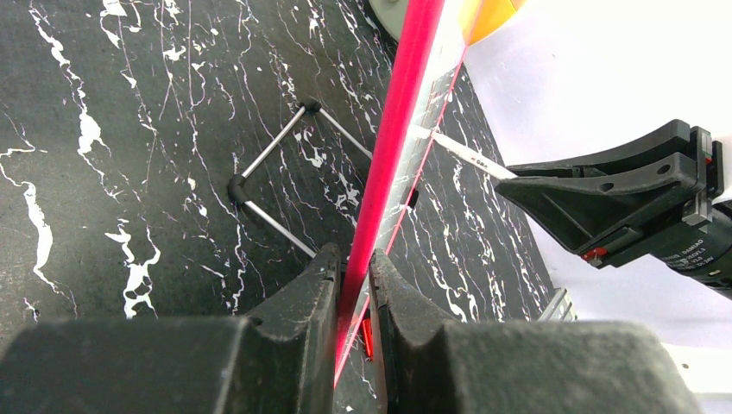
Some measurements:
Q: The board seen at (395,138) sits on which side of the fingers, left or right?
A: Right.
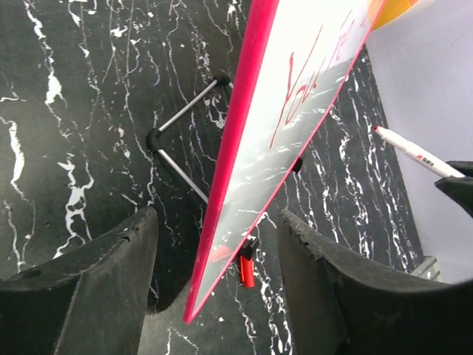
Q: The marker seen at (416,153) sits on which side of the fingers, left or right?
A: Right.
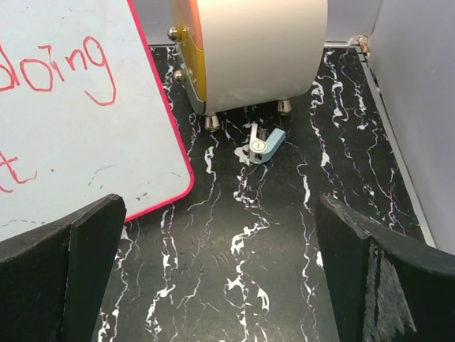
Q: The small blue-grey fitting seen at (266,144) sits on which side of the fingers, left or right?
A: Right.
